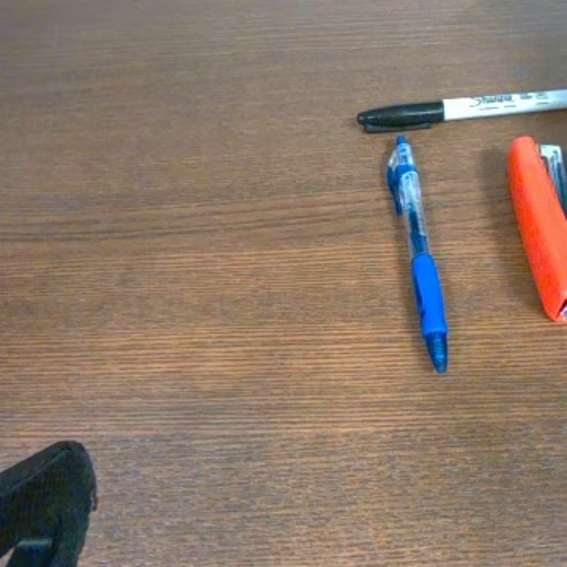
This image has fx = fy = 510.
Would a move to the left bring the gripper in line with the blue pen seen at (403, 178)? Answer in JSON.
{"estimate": false}
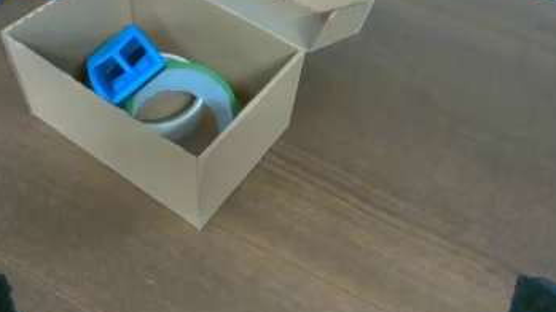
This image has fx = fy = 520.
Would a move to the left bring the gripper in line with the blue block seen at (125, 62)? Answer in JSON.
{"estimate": true}
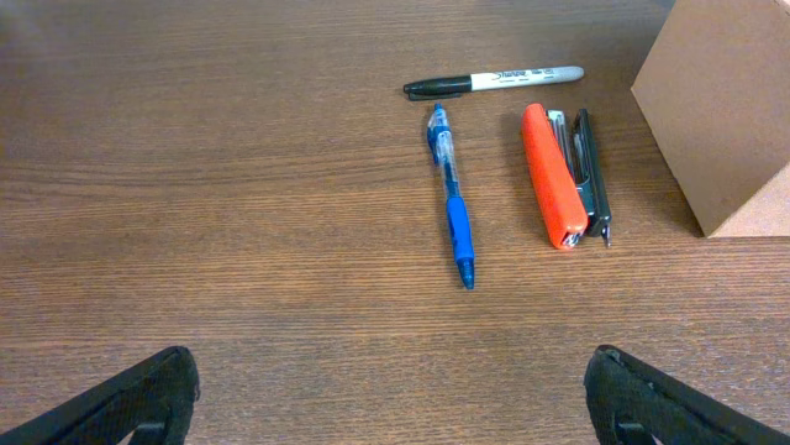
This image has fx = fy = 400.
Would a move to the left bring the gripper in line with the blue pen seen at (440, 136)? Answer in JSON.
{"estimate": false}
